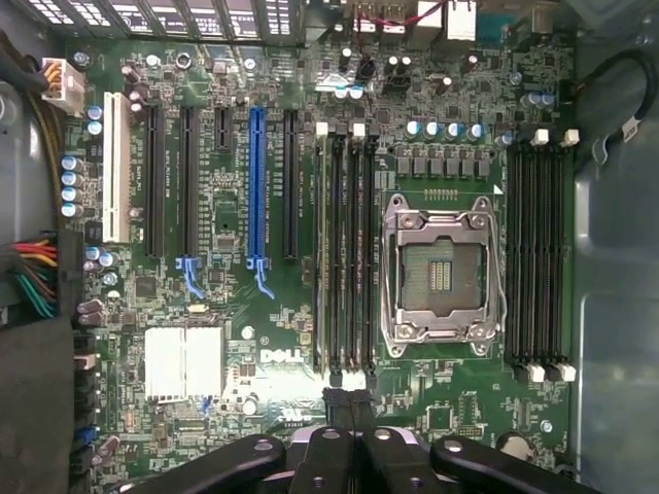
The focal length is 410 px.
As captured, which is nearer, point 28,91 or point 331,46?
point 28,91

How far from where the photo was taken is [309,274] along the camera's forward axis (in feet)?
0.836

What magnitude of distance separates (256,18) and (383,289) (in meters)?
0.175

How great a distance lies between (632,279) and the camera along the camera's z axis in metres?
0.225

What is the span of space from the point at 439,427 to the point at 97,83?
0.304m

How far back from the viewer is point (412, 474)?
0.081 m

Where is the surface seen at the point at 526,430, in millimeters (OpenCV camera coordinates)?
(132, 119, 267)

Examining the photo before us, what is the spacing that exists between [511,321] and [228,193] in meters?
0.198

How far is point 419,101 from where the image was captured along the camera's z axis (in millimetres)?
260

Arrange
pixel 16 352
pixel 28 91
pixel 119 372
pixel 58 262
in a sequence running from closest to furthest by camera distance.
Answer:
1. pixel 16 352
2. pixel 28 91
3. pixel 58 262
4. pixel 119 372

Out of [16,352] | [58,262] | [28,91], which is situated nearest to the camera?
[16,352]

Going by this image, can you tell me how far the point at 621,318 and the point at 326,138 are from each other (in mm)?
203

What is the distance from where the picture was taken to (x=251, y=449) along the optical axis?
3.53 inches

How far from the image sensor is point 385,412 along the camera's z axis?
0.259 metres

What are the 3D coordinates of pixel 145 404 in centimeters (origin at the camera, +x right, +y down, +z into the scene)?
(-11.3, 9.4, 24.8)

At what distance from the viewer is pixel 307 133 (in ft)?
0.833

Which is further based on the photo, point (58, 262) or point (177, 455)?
point (177, 455)

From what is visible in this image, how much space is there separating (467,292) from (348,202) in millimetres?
96

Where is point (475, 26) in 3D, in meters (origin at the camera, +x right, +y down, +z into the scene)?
(0.091, -0.141, 0.250)

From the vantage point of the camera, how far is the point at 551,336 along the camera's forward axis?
26.4 cm

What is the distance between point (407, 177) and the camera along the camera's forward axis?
0.259m

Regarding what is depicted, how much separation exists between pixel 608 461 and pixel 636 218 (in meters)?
0.145
